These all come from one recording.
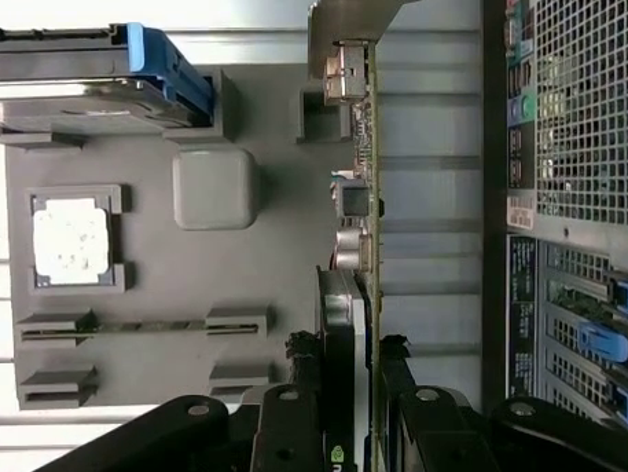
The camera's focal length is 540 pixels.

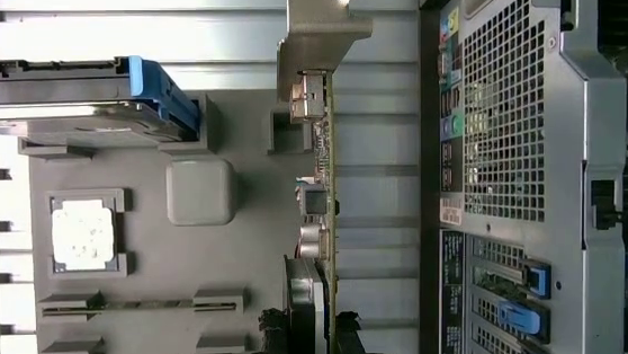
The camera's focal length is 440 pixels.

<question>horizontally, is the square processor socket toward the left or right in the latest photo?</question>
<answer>left</answer>
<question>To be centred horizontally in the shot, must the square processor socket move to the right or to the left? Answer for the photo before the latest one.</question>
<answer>right</answer>
